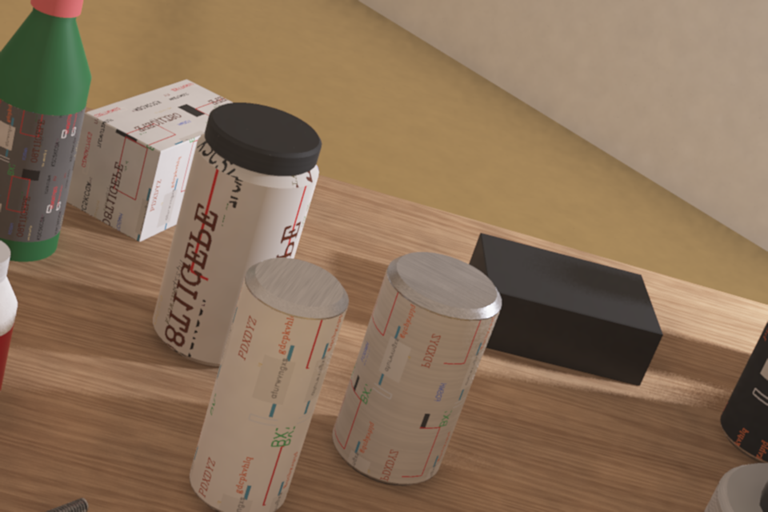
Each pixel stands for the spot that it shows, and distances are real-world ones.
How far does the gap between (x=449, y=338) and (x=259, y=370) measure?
0.114 meters

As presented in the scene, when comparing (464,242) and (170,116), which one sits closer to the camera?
(170,116)

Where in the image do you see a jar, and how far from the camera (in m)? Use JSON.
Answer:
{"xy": [234, 220], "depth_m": 0.779}

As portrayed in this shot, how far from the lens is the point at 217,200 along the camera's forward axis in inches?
30.59

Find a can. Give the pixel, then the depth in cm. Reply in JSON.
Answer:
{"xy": [415, 367], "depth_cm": 73.8}

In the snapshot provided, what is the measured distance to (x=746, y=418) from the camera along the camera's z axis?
91.5 cm

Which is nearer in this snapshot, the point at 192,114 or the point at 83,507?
the point at 83,507

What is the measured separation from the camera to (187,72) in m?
3.348

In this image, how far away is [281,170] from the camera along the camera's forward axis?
770 mm

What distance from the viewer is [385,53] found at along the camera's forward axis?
3.898 meters

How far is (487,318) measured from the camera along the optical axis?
734mm

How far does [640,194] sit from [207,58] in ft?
3.814

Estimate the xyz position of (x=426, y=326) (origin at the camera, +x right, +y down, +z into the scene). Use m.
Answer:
(0.023, 0.038, 0.727)

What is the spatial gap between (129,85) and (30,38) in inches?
94.94

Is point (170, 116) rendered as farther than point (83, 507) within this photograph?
Yes

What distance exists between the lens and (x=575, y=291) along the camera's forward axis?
3.152 feet

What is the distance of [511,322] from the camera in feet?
3.077

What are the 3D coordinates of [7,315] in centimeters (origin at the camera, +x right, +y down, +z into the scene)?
(-19.1, 3.0, 69.3)

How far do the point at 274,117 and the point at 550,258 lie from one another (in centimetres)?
27.8
